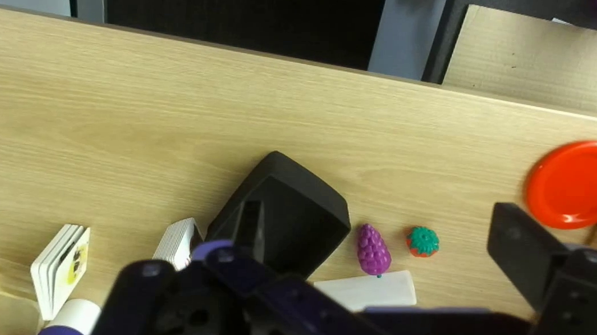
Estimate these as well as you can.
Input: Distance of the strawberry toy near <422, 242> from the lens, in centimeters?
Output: around 58.1 cm
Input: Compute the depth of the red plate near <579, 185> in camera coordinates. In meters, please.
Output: around 0.582 m
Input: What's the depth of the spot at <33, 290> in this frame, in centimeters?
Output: around 61.2 cm
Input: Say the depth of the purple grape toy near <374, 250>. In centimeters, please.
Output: around 59.1 cm
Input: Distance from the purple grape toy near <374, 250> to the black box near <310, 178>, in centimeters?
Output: around 14.2 cm
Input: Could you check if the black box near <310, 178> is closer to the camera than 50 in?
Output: yes
